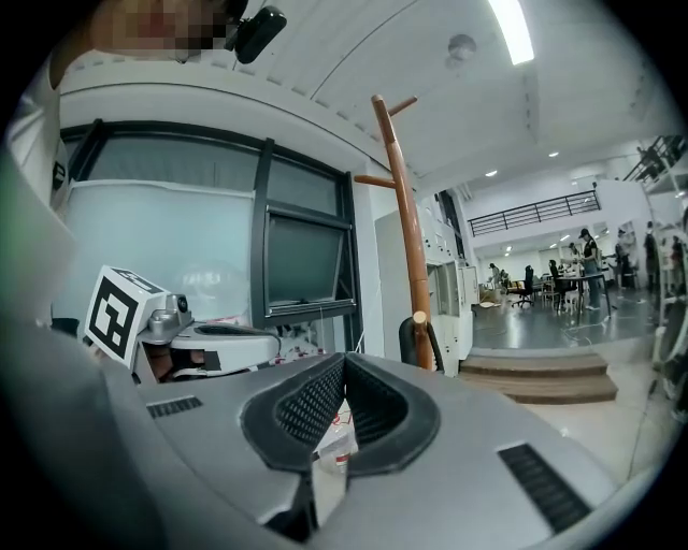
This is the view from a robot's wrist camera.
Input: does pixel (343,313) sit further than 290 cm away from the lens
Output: no
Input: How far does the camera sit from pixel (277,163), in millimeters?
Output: Close to 1362 mm.
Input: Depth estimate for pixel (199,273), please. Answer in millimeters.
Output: I'd say 402 mm.
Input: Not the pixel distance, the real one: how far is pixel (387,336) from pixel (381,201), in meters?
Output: Around 1.349 m, point to point.
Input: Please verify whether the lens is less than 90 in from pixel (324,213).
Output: yes
